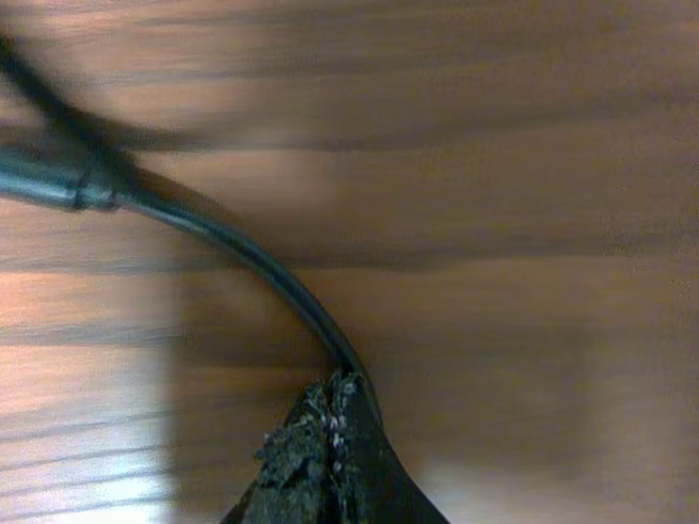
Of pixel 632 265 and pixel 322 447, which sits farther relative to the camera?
pixel 632 265

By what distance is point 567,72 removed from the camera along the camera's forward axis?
108mm

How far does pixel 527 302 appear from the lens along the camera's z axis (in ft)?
0.347

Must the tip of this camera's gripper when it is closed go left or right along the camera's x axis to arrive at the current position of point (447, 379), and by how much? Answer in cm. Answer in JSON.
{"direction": "right", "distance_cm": 2.8}

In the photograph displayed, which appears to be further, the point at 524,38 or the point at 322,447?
the point at 524,38

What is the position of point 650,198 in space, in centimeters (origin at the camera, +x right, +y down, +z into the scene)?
(6.6, -1.4, 10.9)

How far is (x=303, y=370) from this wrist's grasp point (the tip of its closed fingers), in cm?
1.3

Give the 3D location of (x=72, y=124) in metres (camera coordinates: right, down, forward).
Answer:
(-0.060, -0.030, 0.097)

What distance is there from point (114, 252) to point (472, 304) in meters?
0.078

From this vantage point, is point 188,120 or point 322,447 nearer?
point 322,447

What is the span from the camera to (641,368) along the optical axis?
108 mm

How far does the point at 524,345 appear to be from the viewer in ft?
0.347

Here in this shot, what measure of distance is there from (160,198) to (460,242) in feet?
0.214

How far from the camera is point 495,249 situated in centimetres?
10.5

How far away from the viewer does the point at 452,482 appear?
104 mm

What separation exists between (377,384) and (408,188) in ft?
0.141

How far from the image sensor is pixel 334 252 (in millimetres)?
102

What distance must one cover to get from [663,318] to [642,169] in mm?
33

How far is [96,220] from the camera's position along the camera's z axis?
0.319ft

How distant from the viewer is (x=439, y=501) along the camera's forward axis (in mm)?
103

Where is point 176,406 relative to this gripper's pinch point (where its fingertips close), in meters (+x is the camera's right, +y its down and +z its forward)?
(-0.030, -0.004, 0.004)

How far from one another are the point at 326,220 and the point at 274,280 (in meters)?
0.017

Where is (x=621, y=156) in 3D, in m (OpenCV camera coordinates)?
(0.060, -0.023, 0.108)
